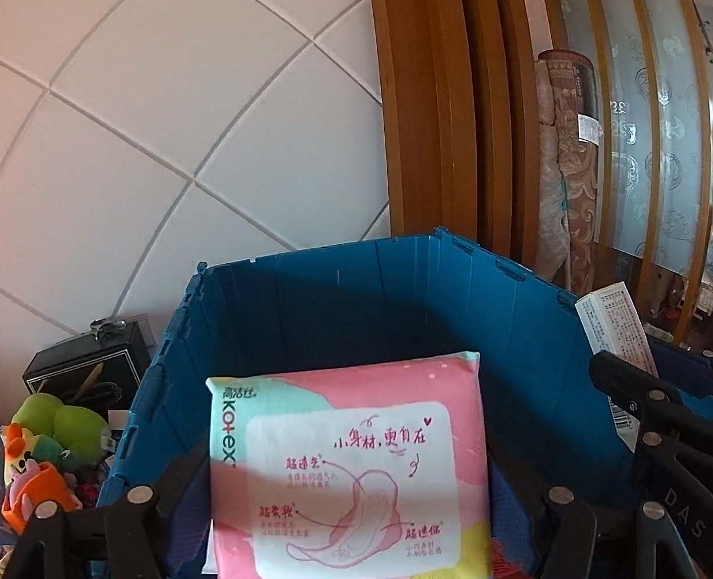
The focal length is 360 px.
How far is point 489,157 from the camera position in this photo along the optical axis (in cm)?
82.9

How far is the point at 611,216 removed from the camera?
1.136 metres

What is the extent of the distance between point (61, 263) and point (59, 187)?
16.0 centimetres

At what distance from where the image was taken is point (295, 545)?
2.91 inches

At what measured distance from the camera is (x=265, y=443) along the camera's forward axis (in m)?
0.088

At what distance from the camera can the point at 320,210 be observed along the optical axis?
817mm

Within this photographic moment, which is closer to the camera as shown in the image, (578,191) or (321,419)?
(321,419)

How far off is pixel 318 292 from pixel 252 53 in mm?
549

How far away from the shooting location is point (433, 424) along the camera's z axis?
3.49 inches

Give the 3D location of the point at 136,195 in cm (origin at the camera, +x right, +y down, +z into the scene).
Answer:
(-44.2, -20.4, 60.7)

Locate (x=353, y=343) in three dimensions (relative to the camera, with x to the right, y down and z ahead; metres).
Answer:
(-0.004, 0.094, 0.611)

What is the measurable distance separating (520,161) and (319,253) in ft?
2.265

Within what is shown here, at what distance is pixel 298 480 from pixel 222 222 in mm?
716

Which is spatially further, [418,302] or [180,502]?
[418,302]

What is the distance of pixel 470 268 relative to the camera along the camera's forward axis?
48.7 centimetres

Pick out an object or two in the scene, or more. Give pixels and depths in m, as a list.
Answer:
- open blue crate [320,308]: 0.581 m
- green plush [60,418]: 0.431 m
- black box [89,360]: 0.521 m

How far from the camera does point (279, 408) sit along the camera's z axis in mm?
92

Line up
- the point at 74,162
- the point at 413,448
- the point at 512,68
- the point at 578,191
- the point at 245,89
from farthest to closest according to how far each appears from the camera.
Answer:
the point at 578,191
the point at 512,68
the point at 245,89
the point at 74,162
the point at 413,448
